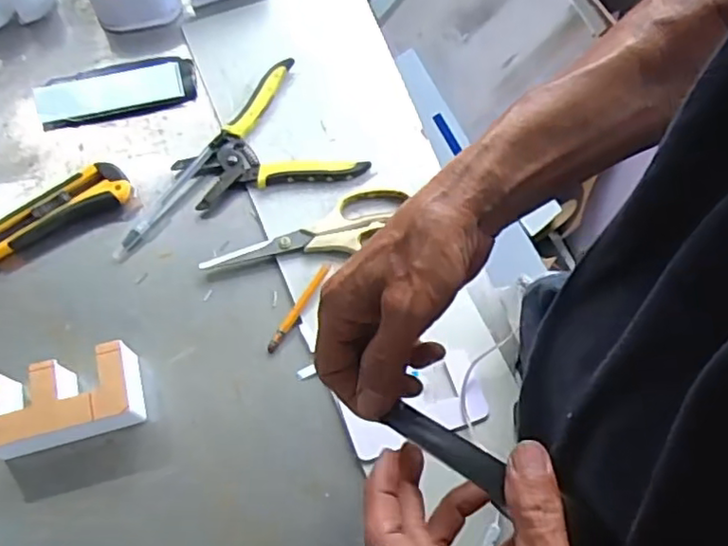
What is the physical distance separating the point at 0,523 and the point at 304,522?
0.725 ft

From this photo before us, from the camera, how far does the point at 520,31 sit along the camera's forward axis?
135.9 cm

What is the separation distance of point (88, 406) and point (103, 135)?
26.8cm

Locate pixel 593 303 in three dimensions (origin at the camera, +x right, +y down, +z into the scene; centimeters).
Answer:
(12.4, 1.7, 34.3)

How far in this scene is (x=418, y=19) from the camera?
5.014 ft

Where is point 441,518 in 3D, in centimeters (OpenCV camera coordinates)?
(4.1, 13.1, 34.0)

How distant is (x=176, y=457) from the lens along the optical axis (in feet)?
1.601

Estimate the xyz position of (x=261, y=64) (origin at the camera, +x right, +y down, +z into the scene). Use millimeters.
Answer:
(-101, -203, 622)

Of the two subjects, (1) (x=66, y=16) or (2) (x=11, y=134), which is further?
(1) (x=66, y=16)

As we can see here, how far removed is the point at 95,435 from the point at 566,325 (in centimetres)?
36.1

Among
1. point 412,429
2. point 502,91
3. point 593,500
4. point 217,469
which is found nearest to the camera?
point 593,500

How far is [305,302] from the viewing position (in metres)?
0.528

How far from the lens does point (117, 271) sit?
540 millimetres

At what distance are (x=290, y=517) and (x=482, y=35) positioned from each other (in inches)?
48.42

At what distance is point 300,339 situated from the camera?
1.704 feet

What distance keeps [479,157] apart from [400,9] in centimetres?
137.6

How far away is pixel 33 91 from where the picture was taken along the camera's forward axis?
60.5cm

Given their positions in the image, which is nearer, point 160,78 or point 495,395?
point 495,395

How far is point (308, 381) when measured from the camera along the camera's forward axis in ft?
1.672

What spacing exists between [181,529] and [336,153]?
0.341 m

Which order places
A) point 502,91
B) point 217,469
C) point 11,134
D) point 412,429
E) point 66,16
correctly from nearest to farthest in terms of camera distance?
point 412,429
point 217,469
point 11,134
point 66,16
point 502,91

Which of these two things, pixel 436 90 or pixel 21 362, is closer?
pixel 21 362

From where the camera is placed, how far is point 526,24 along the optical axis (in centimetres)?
135.5
